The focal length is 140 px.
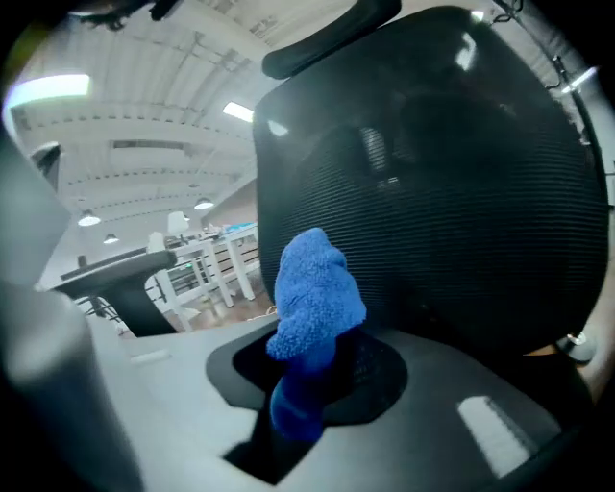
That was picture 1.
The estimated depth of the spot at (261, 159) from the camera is 0.22 m.
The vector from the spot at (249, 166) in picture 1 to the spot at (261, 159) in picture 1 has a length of 3.68 m.
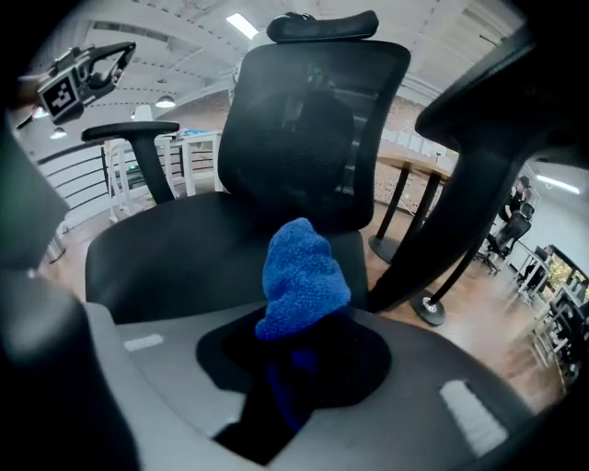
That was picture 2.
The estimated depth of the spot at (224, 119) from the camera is 2.54 m.
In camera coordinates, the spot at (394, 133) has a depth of 1.77 m.
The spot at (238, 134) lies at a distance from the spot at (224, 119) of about 3.70 m.
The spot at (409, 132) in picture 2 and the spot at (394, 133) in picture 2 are 0.28 m apart.
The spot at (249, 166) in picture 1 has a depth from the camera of 3.14 m.
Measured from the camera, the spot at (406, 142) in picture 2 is 1.75 m away.
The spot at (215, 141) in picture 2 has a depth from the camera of 0.90 m.
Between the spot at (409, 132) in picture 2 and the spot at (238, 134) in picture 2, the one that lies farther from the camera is the spot at (409, 132) in picture 2.
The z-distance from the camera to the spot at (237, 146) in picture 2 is 0.32 m.
